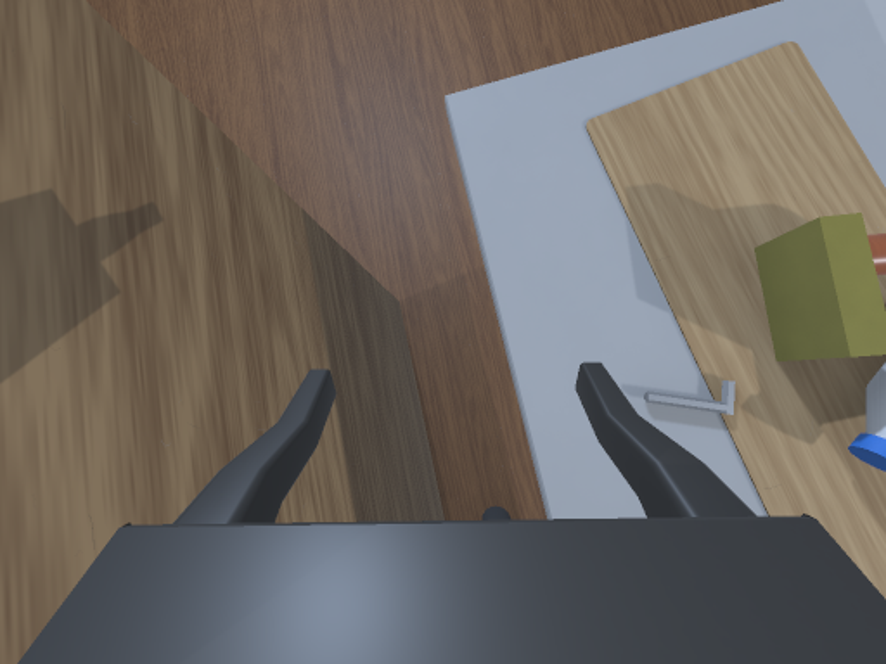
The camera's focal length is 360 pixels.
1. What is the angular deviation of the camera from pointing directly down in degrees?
9°
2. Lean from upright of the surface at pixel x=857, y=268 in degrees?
90°
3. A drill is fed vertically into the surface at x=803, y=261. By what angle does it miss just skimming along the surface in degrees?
0°
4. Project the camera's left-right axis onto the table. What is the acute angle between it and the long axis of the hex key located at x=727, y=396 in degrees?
8°
